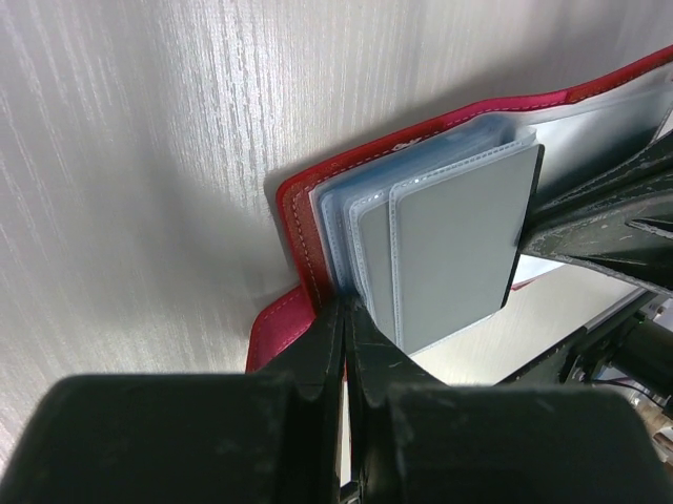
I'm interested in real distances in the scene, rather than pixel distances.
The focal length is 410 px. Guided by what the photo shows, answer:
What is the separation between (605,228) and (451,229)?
55 millimetres

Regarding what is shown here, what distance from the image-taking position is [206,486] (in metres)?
0.03

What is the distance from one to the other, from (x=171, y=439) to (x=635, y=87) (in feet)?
0.60

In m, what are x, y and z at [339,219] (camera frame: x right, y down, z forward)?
(-0.001, -0.010, 0.124)

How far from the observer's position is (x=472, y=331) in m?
0.24

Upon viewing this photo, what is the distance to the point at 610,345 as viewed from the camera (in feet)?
1.36

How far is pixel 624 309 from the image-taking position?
1.355 ft

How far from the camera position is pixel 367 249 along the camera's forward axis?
13.3cm

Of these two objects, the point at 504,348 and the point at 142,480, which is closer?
the point at 142,480

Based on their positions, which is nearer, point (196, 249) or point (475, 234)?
point (196, 249)

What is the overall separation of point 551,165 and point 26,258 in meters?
0.17

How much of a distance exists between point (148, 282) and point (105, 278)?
0.41 inches

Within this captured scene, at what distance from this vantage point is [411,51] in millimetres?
121

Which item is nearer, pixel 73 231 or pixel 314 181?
pixel 73 231

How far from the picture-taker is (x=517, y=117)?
0.457 ft

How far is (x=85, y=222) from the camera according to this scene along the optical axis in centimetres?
9.2

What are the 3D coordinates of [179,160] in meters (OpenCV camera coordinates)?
(-0.039, -0.022, 0.098)

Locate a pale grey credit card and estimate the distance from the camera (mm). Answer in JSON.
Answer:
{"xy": [452, 247], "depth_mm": 152}
